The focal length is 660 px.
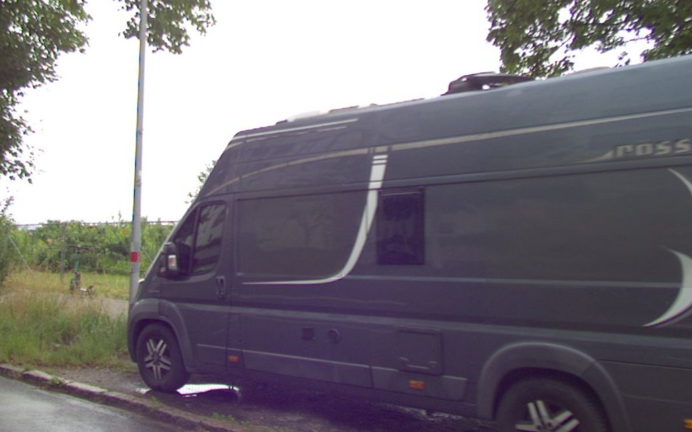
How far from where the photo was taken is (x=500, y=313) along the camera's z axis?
4606 mm

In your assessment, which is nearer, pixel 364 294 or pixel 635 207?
pixel 635 207

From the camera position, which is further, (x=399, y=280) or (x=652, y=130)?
(x=399, y=280)

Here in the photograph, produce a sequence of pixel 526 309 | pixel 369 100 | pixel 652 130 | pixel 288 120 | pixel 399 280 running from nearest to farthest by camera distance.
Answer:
1. pixel 652 130
2. pixel 526 309
3. pixel 399 280
4. pixel 369 100
5. pixel 288 120

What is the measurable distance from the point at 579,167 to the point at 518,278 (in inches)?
31.1

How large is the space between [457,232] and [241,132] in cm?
242

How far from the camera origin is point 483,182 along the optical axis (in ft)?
15.6

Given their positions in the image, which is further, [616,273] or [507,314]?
[507,314]

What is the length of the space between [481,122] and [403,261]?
3.71 ft

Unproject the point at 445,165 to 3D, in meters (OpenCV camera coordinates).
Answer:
(0.71, -0.35, 4.91)

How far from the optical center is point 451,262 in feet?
15.9

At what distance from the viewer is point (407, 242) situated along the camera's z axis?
16.8ft

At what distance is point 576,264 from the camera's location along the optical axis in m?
4.37

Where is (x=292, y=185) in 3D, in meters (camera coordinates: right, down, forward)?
(-0.47, -0.25, 5.71)

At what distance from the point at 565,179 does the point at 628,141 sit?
425 mm

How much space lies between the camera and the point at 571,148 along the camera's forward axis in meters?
4.46

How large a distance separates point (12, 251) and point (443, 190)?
10.7m

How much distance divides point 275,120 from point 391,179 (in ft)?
4.90

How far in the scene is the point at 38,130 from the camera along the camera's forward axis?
12148 mm

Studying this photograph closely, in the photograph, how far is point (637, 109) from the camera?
14.1 ft

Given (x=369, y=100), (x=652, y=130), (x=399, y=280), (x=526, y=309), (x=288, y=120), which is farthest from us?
(x=288, y=120)

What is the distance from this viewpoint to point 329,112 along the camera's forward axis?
5.68 m

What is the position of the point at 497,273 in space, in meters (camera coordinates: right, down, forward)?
(1.02, 0.38, 4.66)
